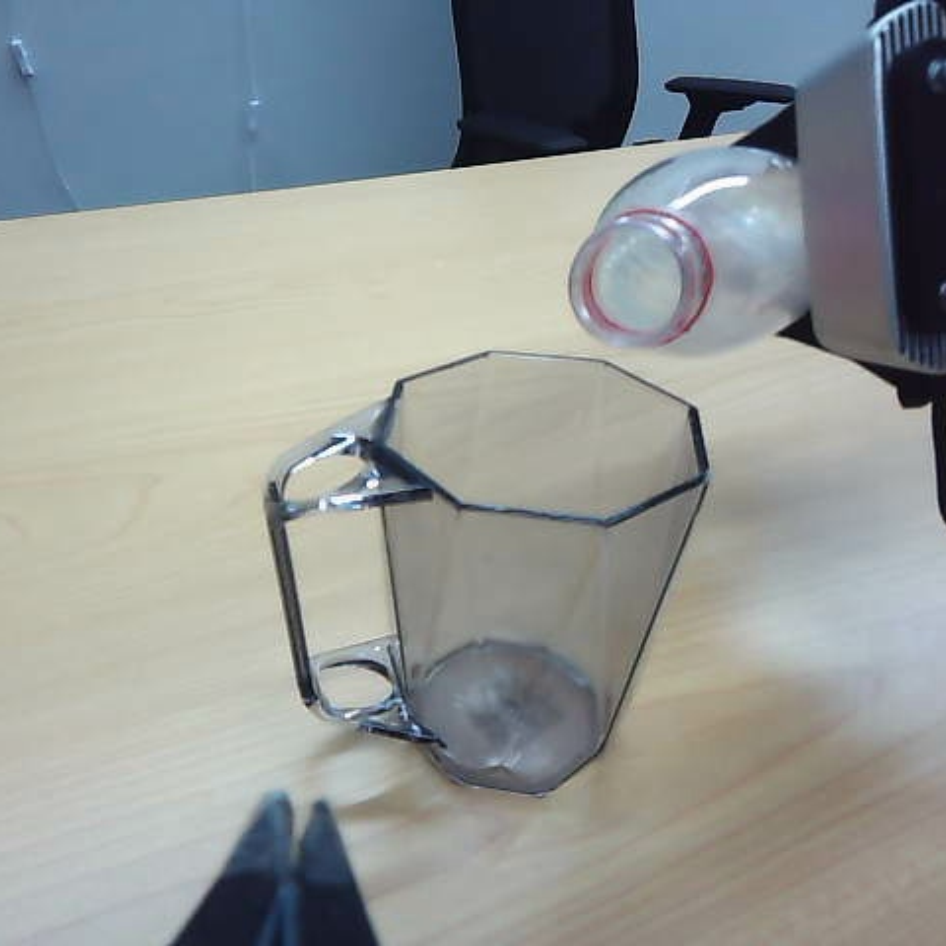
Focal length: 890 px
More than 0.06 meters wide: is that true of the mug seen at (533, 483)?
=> yes
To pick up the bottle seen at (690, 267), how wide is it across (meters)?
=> Just about 0.057 meters.
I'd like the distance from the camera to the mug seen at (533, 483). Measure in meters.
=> Roughly 0.256 meters.
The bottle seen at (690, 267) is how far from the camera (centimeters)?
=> It's about 21.6 centimeters away.
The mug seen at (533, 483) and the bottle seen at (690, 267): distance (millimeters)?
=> Roughly 73 millimeters.
